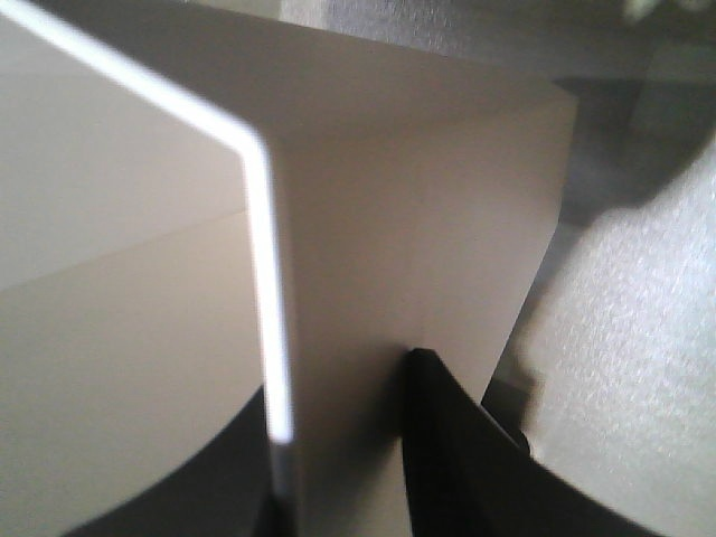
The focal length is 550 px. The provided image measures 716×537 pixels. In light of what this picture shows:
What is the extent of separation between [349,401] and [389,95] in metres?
0.049

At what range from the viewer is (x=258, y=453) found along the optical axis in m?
0.076

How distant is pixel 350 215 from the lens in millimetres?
73

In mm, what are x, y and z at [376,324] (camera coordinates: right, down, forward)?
(3, 12, 89)

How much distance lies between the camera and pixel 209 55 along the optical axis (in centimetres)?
8.0

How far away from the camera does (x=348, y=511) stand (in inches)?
3.81

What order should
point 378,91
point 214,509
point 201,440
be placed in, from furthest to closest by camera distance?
1. point 201,440
2. point 378,91
3. point 214,509

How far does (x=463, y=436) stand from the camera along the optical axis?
0.274 feet

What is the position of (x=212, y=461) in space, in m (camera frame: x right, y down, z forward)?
(-0.020, 0.028, 0.075)

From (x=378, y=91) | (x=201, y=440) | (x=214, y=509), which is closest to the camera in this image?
(x=214, y=509)

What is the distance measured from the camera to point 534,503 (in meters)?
0.067

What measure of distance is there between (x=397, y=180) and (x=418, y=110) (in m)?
0.014

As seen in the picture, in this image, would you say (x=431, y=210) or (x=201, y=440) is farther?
(x=201, y=440)

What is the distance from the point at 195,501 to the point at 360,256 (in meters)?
0.037

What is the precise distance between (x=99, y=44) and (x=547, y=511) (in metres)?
0.077

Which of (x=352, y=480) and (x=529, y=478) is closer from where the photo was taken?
(x=529, y=478)

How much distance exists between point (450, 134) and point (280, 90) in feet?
0.103

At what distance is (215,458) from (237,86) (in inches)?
1.95

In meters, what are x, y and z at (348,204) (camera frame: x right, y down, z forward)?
(-0.002, -0.006, 0.072)

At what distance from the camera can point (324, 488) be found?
0.279 ft

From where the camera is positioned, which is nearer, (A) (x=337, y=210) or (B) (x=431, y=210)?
(A) (x=337, y=210)

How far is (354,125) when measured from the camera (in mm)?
70

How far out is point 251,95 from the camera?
6.9cm
